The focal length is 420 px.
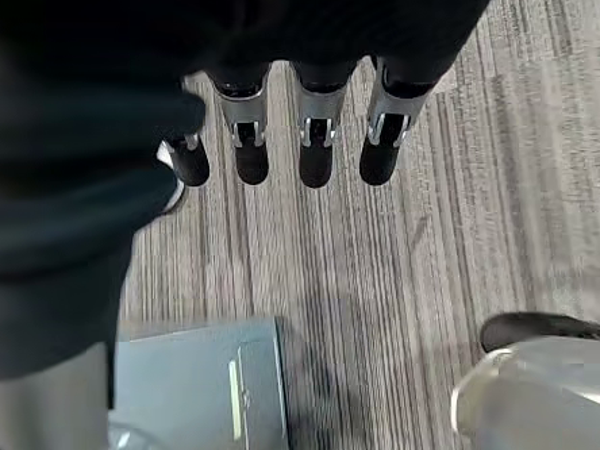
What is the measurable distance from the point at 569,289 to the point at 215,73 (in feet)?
1.66

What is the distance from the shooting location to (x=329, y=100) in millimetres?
140

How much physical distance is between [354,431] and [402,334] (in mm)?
150

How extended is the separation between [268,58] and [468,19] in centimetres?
3.6

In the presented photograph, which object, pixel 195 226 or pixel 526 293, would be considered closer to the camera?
pixel 526 293

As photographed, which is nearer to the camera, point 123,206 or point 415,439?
point 123,206

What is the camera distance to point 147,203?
0.07m

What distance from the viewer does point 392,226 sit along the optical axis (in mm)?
566

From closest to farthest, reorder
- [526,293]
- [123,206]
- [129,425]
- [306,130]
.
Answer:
[123,206]
[306,130]
[129,425]
[526,293]

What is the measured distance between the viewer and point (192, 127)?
7.3cm

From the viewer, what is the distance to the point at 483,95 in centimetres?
54.7

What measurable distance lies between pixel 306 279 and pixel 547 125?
0.35m

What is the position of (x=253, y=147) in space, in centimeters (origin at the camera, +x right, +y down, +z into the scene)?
(-1.9, -3.0, 17.2)

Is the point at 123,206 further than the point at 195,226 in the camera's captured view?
No

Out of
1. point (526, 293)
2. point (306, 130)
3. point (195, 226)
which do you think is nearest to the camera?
point (306, 130)

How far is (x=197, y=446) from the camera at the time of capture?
1.379ft

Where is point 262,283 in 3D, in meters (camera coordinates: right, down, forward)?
(-0.056, 0.089, 0.638)

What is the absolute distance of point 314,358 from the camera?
0.59 meters

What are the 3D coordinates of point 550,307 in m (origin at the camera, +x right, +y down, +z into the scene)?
(0.283, 0.094, 0.488)

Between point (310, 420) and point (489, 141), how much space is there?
439 millimetres

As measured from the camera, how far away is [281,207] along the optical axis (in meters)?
0.63

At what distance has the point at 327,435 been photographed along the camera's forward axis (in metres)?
0.57

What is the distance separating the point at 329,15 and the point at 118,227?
0.158 feet
